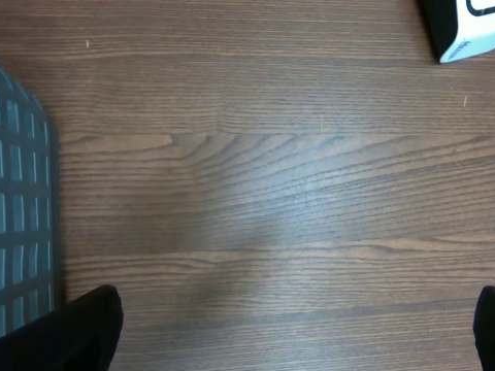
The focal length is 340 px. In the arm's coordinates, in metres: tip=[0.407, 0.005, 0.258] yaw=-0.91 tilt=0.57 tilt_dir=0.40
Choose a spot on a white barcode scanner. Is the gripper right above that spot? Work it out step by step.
White barcode scanner: at (471, 25)
Going straight down, the gripper lands at: (252, 242)
Offset right in the picture ≈ 0.221 m
Offset up in the picture ≈ 0.227 m
Picture right, in the arm's axes = (cos(yaw), sin(yaw)) = (cos(-0.91), sin(-0.91)) = (0.614, -0.790)
Picture up, in the arm's axes = (-sin(yaw), cos(yaw)) = (0.790, 0.614)
Move = offset right × picture right + offset up × picture up = 0.221 × (0.614, -0.790) + 0.227 × (0.790, 0.614) = (0.315, -0.035) m
Target = tip + move = (0.407, 0.005) + (0.315, -0.035) = (0.722, -0.030) m
Length of the move = √(0.315² + (-0.035)²) = 0.317 m
Lined up (within 0.02 m)? 0.317 ≥ 0.02, so no
